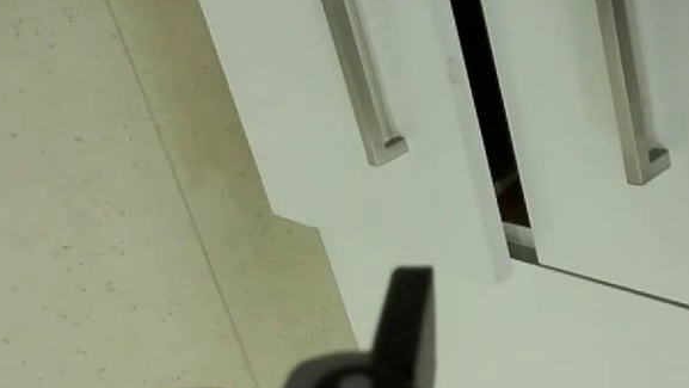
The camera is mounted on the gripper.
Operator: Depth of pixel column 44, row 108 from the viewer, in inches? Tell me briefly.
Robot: 38.7 inches, roughly.
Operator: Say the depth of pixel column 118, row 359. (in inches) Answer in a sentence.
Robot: Its depth is about 42.1 inches.
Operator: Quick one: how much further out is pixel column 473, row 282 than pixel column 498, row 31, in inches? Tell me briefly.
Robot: 6.3 inches, approximately.
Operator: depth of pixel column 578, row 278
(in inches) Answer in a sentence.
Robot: Pixel column 578, row 278 sits about 26.3 inches away.
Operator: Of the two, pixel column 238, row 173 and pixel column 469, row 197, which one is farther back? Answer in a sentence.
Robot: That would be pixel column 238, row 173.
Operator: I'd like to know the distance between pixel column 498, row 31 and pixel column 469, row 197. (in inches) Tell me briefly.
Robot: About 5.7 inches.
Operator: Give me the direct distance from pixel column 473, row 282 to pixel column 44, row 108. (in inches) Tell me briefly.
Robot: Roughly 19.4 inches in a straight line.
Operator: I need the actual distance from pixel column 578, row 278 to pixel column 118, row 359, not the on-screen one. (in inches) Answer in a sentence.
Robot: It comes to 23.8 inches.
